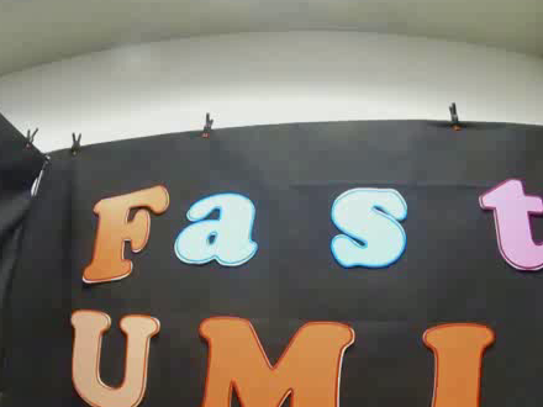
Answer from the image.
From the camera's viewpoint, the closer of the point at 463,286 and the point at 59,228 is the point at 463,286.
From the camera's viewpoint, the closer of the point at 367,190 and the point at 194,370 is the point at 194,370.
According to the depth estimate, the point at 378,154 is 106.4 centimetres from the camera.
